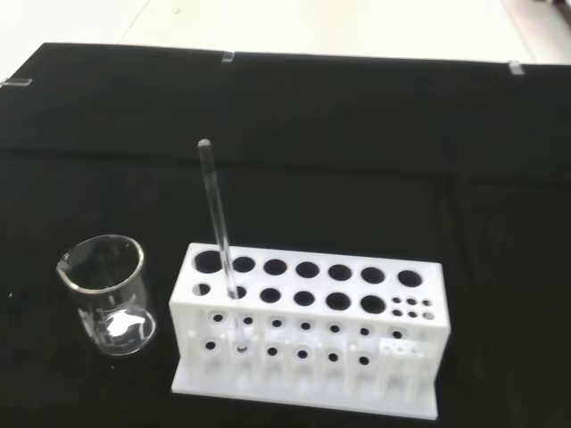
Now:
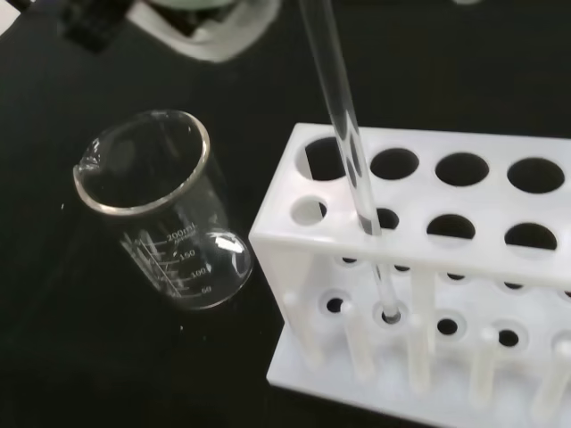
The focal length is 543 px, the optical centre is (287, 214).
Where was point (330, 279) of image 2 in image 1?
[207, 331]
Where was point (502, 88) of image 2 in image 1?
[300, 218]
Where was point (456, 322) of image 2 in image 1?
[276, 349]
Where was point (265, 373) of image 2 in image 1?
[170, 386]
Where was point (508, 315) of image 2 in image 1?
[302, 342]
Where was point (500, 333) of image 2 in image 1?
[299, 352]
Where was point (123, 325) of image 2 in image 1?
[71, 368]
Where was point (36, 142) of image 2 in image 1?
out of view
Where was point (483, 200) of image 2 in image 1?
[285, 281]
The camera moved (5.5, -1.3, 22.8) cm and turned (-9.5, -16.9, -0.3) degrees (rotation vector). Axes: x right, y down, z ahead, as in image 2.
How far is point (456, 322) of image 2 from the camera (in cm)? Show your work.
Match in image 1: (276, 349)
Lens distortion: small
Without the rotation = (276, 349) rotated by (9.5, 16.9, 0.3) degrees = (438, 259)
Disparity in y = 259 - 322 = -63 px
Pixels from centre = 259 - 214 = 45 px
Depth = (focal length * move down - pixels from centre * move ahead) / disparity = (543 * (-1.3) - 45 * 22.8) / (-63) = (-705.9 - 1026) / (-63) = -1731.9 / (-63) = 27.5 cm
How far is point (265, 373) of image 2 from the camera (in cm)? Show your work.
Match in image 1: (170, 386)
Lens distortion: small
Without the rotation = (170, 386) rotated by (9.5, 16.9, 0.3) degrees = (333, 288)
Disparity in y = 288 - 373 = -85 px
Pixels from centre = 288 - 214 = 74 px
Depth = (focal length * move down - pixels from centre * move ahead) / disparity = (543 * (-1.3) - 74 * 22.8) / (-85) = (-705.9 - 1687.2) / (-85) = -2393.1 / (-85) = 28.2 cm
